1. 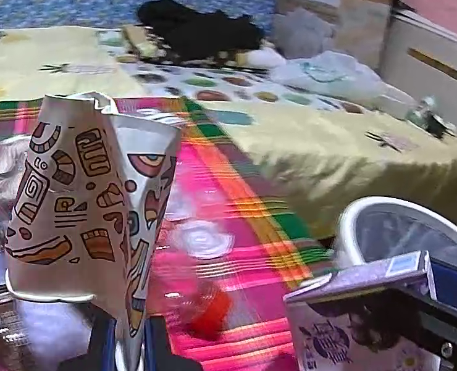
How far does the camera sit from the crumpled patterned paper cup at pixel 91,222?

0.109 meters

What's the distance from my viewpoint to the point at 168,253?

0.281 meters

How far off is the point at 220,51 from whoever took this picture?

1.178 meters

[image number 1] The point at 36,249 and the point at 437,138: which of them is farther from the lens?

the point at 437,138

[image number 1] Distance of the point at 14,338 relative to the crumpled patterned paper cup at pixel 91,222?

0.102 meters

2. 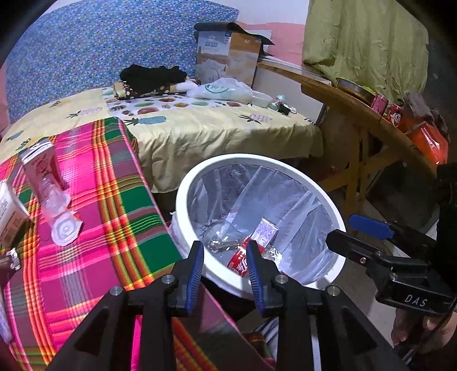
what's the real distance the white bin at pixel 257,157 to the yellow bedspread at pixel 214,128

0.339 meters

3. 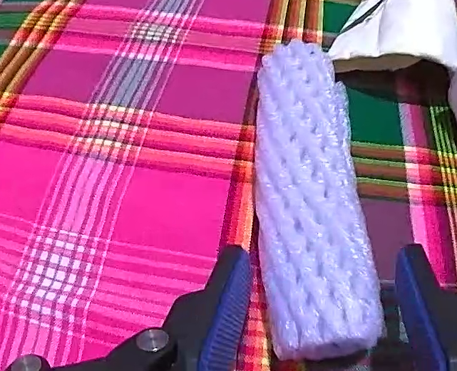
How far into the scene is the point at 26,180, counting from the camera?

0.165 meters

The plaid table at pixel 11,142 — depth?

0.176 meters

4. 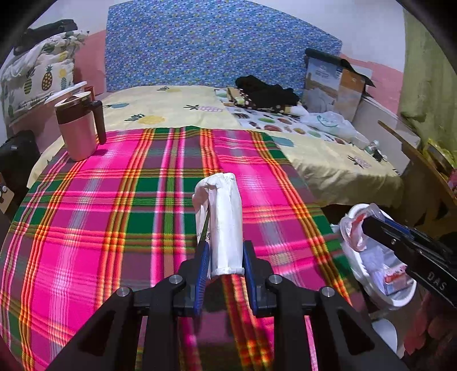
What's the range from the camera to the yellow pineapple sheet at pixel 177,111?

0.723 meters

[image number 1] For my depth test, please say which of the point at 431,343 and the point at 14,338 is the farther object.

the point at 14,338

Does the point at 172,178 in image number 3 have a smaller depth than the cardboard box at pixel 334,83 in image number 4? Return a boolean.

true

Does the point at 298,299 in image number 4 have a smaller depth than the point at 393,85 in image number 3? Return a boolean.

true

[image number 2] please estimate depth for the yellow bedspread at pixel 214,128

0.576 meters

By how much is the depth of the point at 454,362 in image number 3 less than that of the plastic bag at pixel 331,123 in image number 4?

0.799 meters

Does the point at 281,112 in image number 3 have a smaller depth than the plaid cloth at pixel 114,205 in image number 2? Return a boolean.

true

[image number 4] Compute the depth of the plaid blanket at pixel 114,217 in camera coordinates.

0.201 meters

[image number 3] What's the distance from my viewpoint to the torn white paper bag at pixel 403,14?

0.175 meters

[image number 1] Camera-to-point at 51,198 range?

0.110 meters

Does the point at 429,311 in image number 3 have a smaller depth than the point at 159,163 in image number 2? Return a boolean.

true

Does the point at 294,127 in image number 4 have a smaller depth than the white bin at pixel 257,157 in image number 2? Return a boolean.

false

